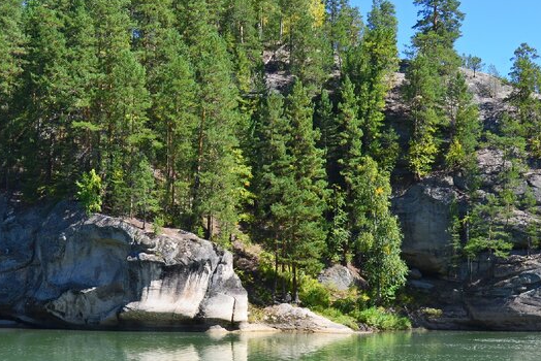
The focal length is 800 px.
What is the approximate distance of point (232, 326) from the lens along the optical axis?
69.7 m

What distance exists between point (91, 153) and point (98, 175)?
3474 millimetres

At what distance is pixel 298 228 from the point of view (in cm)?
7641

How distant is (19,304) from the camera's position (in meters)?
71.2

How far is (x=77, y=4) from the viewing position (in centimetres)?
7659

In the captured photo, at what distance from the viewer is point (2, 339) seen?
5717 centimetres

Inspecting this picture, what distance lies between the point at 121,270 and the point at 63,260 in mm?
5631

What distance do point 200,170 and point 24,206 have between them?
58.2 feet

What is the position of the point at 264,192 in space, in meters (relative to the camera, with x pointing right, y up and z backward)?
(-0.63, -1.21, -79.03)

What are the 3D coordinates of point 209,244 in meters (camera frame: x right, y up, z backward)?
(-5.33, -5.57, -68.80)

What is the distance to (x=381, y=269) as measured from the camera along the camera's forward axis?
79.5 metres

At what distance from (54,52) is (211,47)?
15.9 metres

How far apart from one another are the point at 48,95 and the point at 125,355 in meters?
31.7

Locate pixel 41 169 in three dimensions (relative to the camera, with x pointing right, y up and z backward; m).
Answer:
(-21.97, 1.09, -75.80)

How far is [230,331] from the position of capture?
229 feet

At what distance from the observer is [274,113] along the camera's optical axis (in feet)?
265

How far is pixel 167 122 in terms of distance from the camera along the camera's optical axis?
72832 millimetres

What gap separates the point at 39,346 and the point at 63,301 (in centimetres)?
1551
